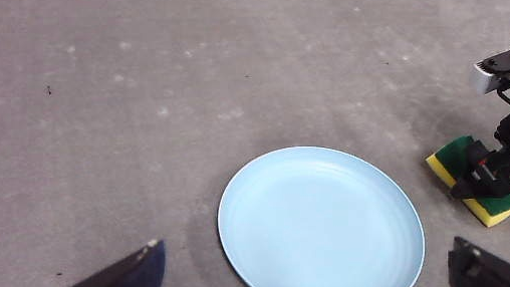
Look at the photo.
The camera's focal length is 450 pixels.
Operator: Is the plate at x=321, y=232 on the left or right of the gripper as seen in the photo?
Robot: Right, as far as I can tell.
Operator: how far in front of the tool tip is the sponge, along the approach
Answer in centimeters.
Robot: Approx. 37.3 cm.
Operator: How much left-right adjustment before the fingers are lined up with the sponge (centimeters)?
Robot: It's 16.0 cm right.
